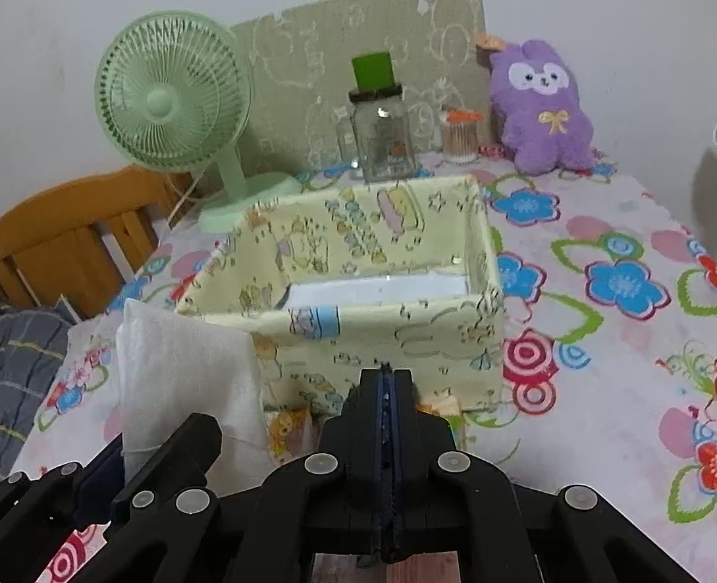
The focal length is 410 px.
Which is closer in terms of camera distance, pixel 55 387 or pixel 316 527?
pixel 316 527

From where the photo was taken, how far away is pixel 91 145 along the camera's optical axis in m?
0.665

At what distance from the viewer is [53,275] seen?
84.5cm

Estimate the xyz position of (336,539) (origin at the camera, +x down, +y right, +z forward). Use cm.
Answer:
(4.7, -0.5, 6.6)

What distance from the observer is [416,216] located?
0.323 meters

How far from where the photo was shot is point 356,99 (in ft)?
1.590

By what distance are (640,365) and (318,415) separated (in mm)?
232

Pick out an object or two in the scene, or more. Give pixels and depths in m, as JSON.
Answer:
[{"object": "basket", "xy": [431, 350], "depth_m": 0.212}]

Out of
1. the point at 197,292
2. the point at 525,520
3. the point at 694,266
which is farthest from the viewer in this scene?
the point at 694,266

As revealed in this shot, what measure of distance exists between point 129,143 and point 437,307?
47.3cm

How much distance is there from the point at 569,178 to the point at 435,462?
1.681ft

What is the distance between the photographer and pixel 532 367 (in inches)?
10.39

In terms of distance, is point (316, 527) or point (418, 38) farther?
point (418, 38)

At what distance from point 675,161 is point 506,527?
84.6 cm

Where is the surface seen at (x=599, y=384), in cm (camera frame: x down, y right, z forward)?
(6.5, 16.3, 23.6)

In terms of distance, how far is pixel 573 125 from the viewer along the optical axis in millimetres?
462

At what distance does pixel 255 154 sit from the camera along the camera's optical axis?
677 millimetres

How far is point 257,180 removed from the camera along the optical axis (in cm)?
63.8
